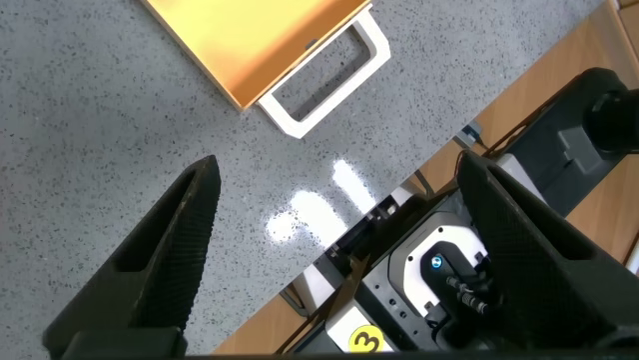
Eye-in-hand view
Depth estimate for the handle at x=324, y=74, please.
approximately 0.358 m
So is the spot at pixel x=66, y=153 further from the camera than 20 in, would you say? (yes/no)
no
